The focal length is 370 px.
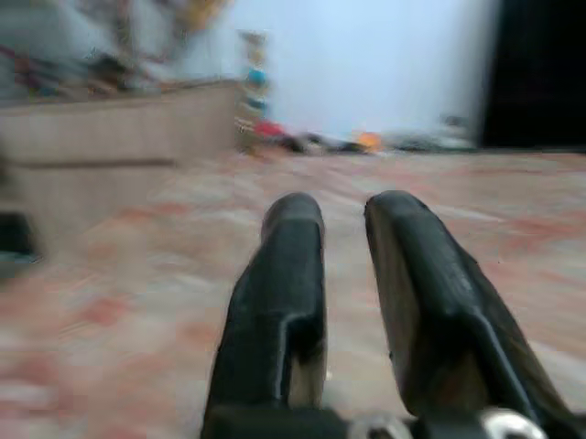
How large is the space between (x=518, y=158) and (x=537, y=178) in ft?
0.431

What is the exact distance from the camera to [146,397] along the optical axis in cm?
27.1

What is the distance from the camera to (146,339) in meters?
0.336

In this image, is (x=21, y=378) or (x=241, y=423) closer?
(x=241, y=423)

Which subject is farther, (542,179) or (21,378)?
(542,179)

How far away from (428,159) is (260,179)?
0.437m

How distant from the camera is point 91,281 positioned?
45.3 cm

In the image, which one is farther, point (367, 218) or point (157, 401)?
point (157, 401)

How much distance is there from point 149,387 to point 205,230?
321mm

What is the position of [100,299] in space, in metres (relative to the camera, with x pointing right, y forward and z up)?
(-0.218, 0.409, -0.091)

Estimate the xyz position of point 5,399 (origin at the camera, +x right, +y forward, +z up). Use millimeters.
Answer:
(-220, 279, -138)

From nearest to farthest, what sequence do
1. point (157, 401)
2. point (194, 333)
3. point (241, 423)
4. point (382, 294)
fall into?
1. point (241, 423)
2. point (382, 294)
3. point (157, 401)
4. point (194, 333)

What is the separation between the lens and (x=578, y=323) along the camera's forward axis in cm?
31.2

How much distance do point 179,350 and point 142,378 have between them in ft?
0.123

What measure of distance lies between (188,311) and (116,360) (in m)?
0.081

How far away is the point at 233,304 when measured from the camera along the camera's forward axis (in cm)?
7.3

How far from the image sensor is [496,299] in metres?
0.071

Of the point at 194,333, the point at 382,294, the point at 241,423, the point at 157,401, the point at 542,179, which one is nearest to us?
the point at 241,423

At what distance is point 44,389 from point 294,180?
623 mm

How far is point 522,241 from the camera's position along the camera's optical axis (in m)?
0.463

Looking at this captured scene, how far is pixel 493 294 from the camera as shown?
0.071 metres

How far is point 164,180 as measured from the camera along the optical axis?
3.280 ft

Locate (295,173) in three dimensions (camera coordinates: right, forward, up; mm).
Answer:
(2, 891, 109)
